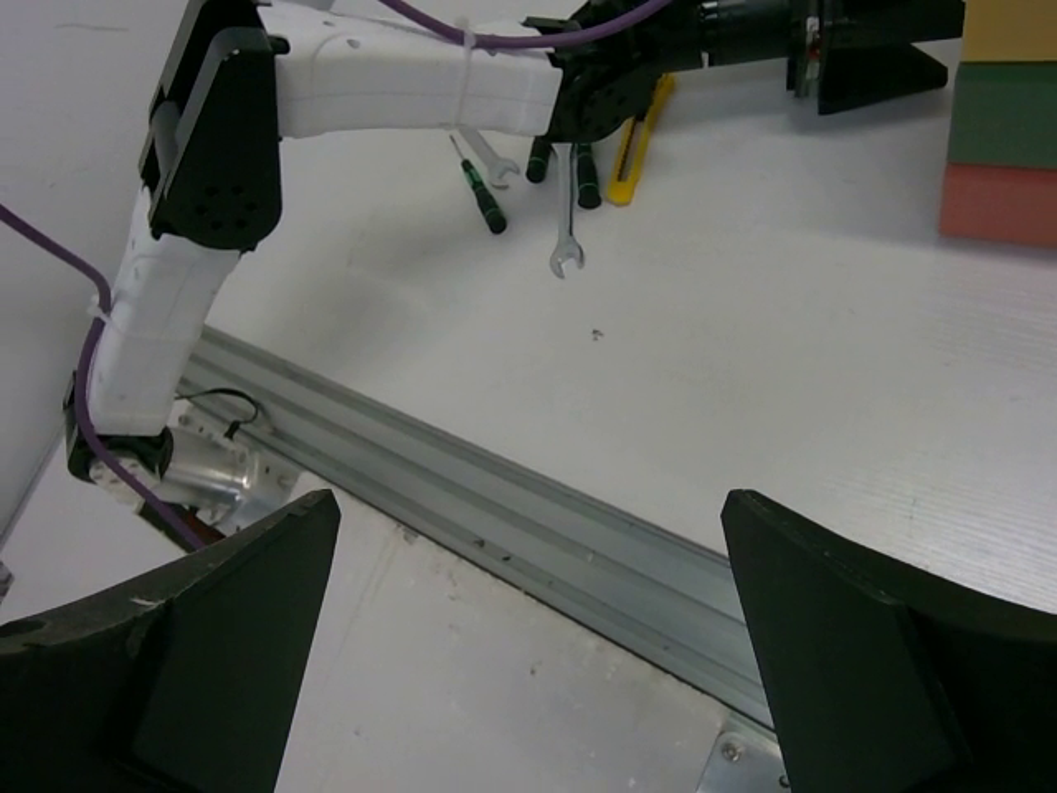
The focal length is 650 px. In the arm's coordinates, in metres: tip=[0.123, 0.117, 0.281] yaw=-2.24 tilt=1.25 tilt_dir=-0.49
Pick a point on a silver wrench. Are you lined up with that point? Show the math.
Silver wrench: at (567, 251)
Going straight down, the gripper lands at: (754, 591)
Offset right in the image ≈ -0.115 m
Offset up in the image ≈ 0.273 m
Image right, in the arm's axes = (cos(yaw), sin(yaw)) = (cos(-2.24), sin(-2.24)) = (-0.620, -0.784)
Image up, in the arm's axes = (-sin(yaw), cos(yaw)) = (0.784, -0.620)
Move = offset right × image right + offset up × image up = -0.115 × (-0.620, -0.784) + 0.273 × (0.784, -0.620) = (0.285, -0.079) m
Goal = tip + move = (0.123, 0.117) + (0.285, -0.079) = (0.408, 0.038) m
Length of the move = √(0.285² + (-0.079)²) = 0.296 m
Lined up (within 0.02 m)? 0.296 ≥ 0.02, so no
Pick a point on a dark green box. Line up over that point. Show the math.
Dark green box: at (1003, 124)
Going straight down, the gripper lands at: (754, 591)
Offset right in the image ≈ 0.158 m
Offset up in the image ≈ 0.197 m
Image right, in the arm's axes = (cos(yaw), sin(yaw)) = (cos(-2.24), sin(-2.24)) = (-0.620, -0.784)
Image up, in the arm's axes = (-sin(yaw), cos(yaw)) = (0.784, -0.620)
Move = offset right × image right + offset up × image up = 0.158 × (-0.620, -0.784) + 0.197 × (0.784, -0.620) = (0.056, -0.246) m
Goal = tip + move = (0.123, 0.117) + (0.056, -0.246) = (0.179, -0.129) m
Length of the move = √(0.056² + (-0.246)²) = 0.252 m
Already lined up (within 0.02 m)? 0.252 ≥ 0.02, so no
